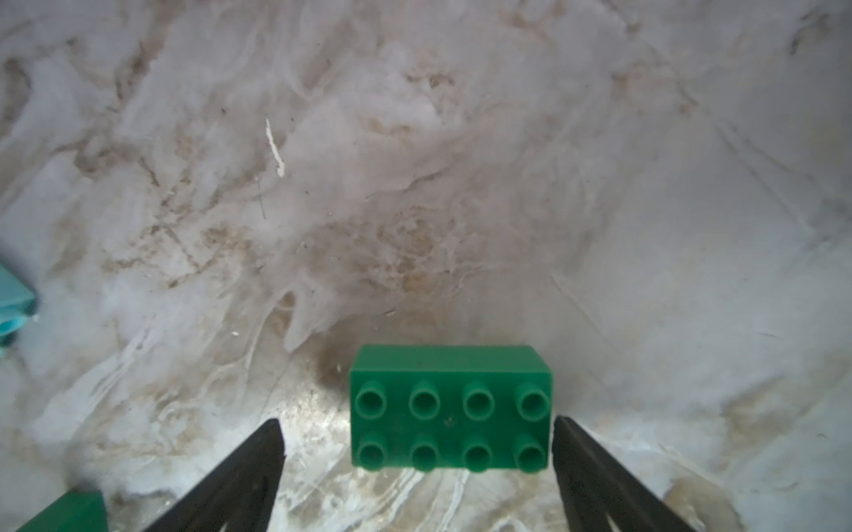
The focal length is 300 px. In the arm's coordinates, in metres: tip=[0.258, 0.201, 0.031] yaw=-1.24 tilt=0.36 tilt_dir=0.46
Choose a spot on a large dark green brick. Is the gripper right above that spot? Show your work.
Large dark green brick: pixel (449, 410)
Where the gripper would land: (421, 434)
Gap right in the picture ≈ 0.009 m
Gap up in the picture ≈ 0.011 m
Picture right, in the arm's axes = (cos(yaw), sin(yaw)) = (cos(-1.24), sin(-1.24)) = (0.325, -0.946)
Picture up, in the arm's axes = (-sin(yaw), cos(yaw)) = (0.946, 0.325)
Move = gap right × picture right + gap up × picture up = 0.009 × (0.325, -0.946) + 0.011 × (0.946, 0.325) = (0.013, -0.005) m
Goal = tip + move = (0.258, 0.201) + (0.013, -0.005) = (0.271, 0.196) m
Distance to move = √(0.013² + (-0.005)²) = 0.014 m
Lined up (within 0.02 m)? 0.014 < 0.02, so yes
